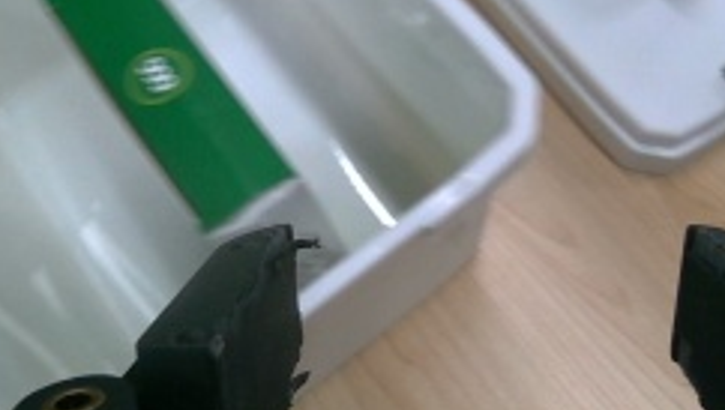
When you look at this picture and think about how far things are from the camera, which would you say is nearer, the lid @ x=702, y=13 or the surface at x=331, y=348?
The surface at x=331, y=348.
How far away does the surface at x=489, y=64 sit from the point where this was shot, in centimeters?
18.9 centimeters.
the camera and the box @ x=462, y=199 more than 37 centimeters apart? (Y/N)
N.
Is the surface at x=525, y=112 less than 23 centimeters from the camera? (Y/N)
Y.
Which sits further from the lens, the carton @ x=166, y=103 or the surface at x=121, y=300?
The surface at x=121, y=300.
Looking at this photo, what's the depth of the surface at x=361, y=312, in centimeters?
23.2 centimeters.
